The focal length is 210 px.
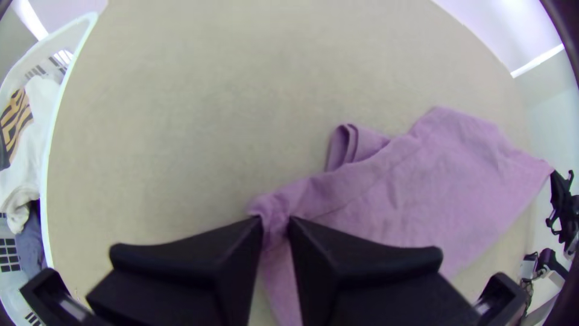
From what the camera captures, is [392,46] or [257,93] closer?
[257,93]

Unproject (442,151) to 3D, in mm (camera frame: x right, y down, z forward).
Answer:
(157, -15, 148)

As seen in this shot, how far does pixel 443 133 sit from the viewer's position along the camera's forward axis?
0.15 m

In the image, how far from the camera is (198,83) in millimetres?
135

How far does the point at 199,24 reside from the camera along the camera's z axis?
14.4 centimetres

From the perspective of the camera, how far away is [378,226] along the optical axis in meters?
0.13

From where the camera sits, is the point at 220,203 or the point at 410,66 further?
the point at 410,66

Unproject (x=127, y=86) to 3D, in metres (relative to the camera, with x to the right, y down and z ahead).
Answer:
(-0.118, -0.064, 0.127)

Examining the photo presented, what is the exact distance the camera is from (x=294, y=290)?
4.59 inches

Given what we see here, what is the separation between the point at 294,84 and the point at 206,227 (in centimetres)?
11.5

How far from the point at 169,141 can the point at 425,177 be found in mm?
200

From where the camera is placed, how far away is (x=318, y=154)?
0.14m

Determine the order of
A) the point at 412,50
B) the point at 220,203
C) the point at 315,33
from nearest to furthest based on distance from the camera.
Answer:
the point at 220,203 → the point at 315,33 → the point at 412,50

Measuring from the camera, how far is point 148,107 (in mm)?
127

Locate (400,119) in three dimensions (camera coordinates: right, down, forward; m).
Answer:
(0.109, -0.041, 0.153)

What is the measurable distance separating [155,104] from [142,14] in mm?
126

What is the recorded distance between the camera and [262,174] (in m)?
0.13

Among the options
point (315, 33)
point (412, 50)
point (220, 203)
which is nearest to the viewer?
point (220, 203)

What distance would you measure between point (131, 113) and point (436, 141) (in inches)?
10.22

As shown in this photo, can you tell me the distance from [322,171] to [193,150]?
0.09m

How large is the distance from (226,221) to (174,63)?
125mm

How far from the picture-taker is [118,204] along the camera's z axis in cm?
11.3
